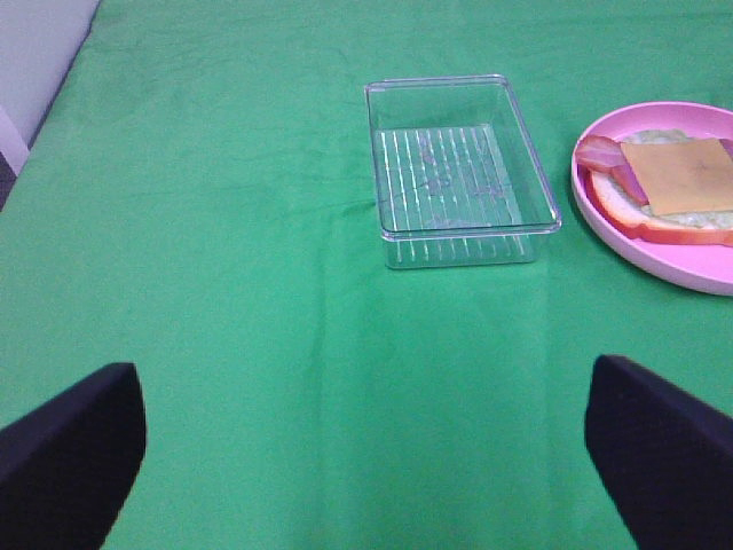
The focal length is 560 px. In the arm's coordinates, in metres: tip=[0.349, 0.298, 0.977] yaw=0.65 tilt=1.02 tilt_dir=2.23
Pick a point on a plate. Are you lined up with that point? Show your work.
Plate: pixel (701, 268)
Going straight down, the gripper lands: below the picture
Offset right in the picture: about 0.261 m
Offset up in the picture: about 0.208 m
Picture right, in the arm's axes = (cos(yaw), sin(yaw)) = (cos(0.65), sin(0.65)) = (0.796, 0.605)
Picture up, in the arm's axes = (-sin(yaw), cos(yaw)) = (-0.605, 0.796)
Move = offset right * picture right + offset up * picture up = 0.261 * (0.796, 0.605) + 0.208 * (-0.605, 0.796) = (0.082, 0.323) m
Goal = tip + move = (0.349, 0.298) + (0.082, 0.323) = (0.431, 0.621) m
Distance to move = sqrt(0.082^2 + 0.323^2) = 0.333 m
Lined up (within 0.02 m)? 0.333 >= 0.02, so no
